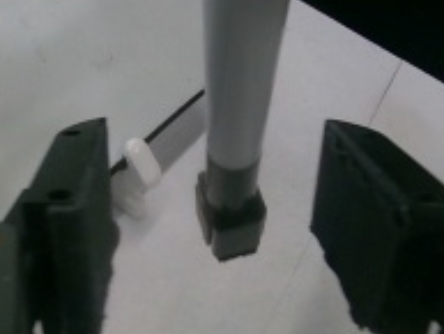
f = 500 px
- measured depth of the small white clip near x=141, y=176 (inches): 8.2
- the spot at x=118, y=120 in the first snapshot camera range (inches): 8.4
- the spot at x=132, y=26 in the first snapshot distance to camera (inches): 9.1
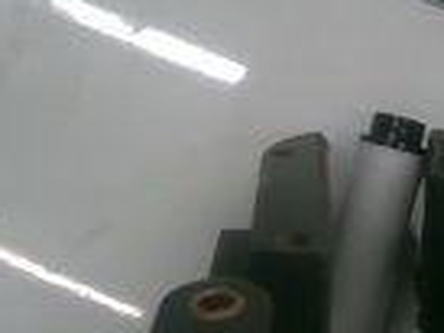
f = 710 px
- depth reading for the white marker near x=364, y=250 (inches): 3.6
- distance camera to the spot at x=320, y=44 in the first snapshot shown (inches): 17.2
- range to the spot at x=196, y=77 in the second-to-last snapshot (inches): 10.5
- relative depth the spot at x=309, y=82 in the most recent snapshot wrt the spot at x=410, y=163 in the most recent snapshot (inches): 0.9
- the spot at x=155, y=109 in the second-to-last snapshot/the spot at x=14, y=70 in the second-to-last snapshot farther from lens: spot at x=155, y=109 in the second-to-last snapshot
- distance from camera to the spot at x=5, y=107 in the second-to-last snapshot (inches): 6.6
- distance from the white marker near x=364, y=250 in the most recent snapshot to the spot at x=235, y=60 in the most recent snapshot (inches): 1.6
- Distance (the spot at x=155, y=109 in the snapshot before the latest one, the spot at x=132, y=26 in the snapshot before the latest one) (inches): 1.5
